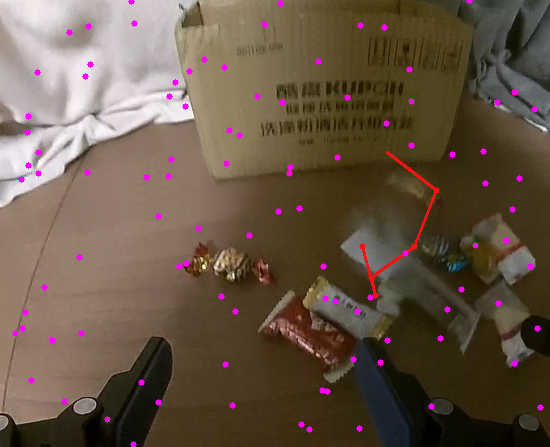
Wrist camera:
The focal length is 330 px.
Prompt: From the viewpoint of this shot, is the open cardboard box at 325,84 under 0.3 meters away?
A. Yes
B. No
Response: A

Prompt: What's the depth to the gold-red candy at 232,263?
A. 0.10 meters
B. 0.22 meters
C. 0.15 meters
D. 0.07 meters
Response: B

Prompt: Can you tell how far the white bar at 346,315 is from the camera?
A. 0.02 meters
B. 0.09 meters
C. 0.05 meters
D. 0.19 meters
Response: D

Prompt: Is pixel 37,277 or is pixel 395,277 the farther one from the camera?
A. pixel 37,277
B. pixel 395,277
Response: A

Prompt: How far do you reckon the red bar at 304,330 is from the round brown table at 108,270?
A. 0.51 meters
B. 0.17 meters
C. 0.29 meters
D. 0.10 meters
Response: B

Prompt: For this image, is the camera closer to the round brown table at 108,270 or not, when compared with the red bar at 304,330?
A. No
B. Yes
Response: A

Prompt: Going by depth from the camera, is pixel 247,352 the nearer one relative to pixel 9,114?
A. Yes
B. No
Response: A

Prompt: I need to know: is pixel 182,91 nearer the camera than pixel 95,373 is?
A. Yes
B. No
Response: B

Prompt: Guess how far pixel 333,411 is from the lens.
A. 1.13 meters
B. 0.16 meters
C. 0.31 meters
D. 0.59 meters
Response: B

